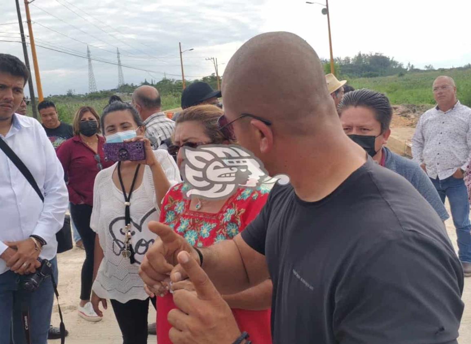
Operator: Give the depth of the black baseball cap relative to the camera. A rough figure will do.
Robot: 310 cm.
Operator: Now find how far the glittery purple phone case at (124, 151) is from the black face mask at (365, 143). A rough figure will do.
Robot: 80 cm.
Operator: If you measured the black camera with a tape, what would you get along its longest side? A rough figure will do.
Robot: 13 cm.
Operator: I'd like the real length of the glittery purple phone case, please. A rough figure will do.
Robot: 13 cm.
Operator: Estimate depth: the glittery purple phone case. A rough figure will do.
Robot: 200 cm.
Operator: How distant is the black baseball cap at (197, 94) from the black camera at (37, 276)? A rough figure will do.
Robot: 136 cm.
